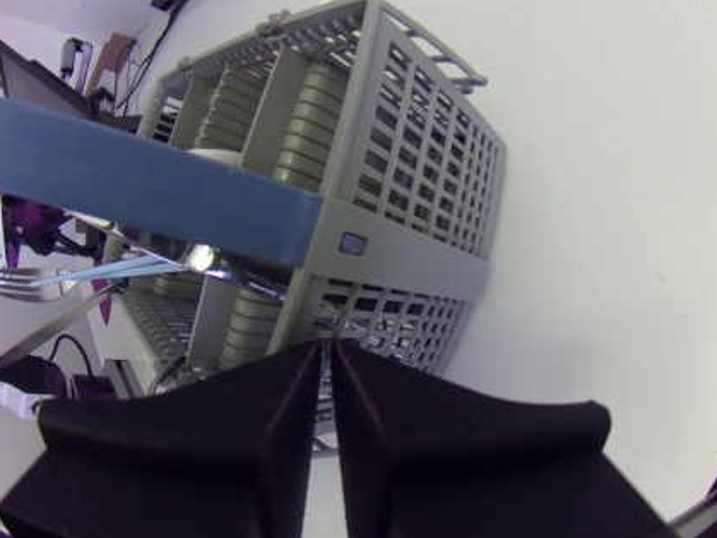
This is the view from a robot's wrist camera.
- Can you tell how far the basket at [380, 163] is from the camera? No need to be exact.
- 11 cm.
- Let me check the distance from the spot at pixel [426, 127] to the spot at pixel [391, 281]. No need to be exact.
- About 5 cm.
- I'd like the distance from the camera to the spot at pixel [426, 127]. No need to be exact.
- Close to 12 cm.
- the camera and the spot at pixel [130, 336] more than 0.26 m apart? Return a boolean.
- true
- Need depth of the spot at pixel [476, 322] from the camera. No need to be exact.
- Around 19 cm.
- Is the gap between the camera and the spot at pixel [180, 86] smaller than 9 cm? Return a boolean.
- false
